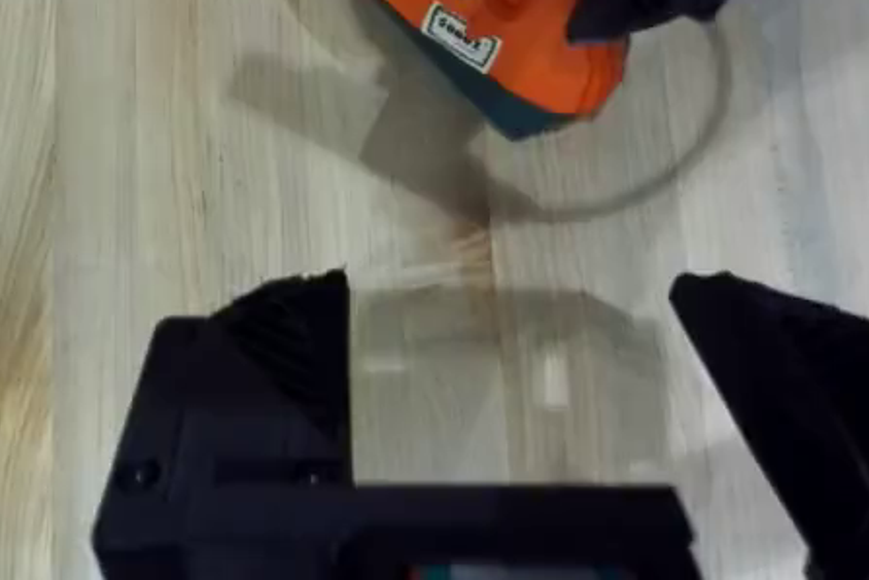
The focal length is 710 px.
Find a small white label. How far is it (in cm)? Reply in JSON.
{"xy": [442, 24], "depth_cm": 32.5}
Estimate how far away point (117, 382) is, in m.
0.362
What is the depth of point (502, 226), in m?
0.352
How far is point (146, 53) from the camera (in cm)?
38.4
